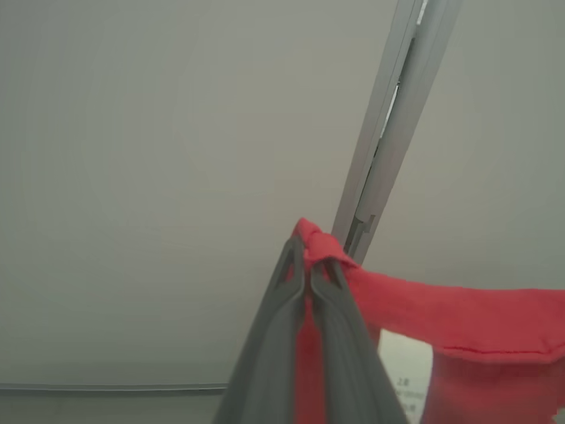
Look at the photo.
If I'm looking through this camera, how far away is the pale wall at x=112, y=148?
Close to 37.0 centimetres.
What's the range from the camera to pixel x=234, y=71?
Roughly 34.5 centimetres.
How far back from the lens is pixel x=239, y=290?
Maybe 49.0 centimetres.
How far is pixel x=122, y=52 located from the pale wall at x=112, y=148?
10.9 centimetres
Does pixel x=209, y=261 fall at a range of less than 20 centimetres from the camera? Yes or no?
no
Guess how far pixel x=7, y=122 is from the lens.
Depth: 34.5 centimetres.
